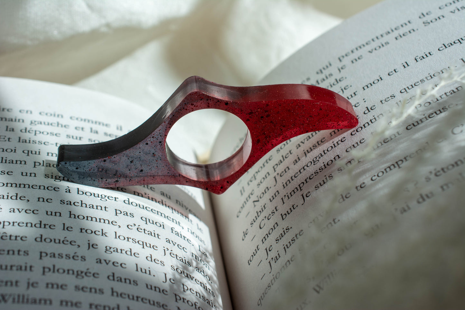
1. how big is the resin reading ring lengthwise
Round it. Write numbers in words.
seven centimetres
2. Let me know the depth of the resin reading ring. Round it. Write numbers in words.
thirteen centimetres
